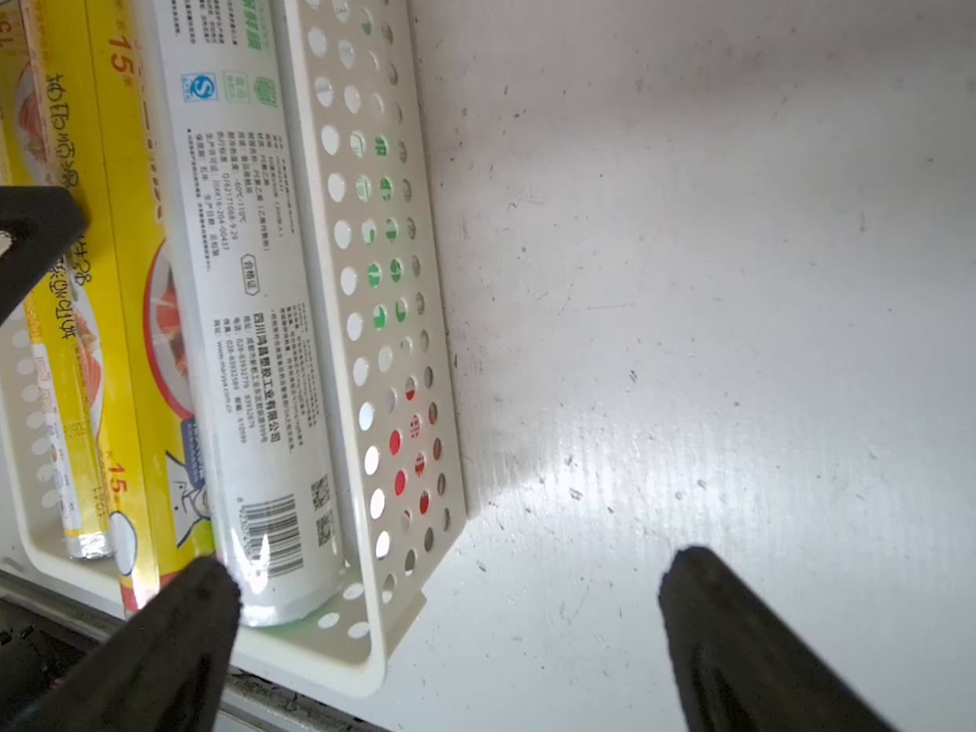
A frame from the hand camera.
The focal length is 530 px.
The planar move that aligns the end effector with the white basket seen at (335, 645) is 1.4 in to the left and 4.1 in down.
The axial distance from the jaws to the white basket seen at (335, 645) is 2.2 in.
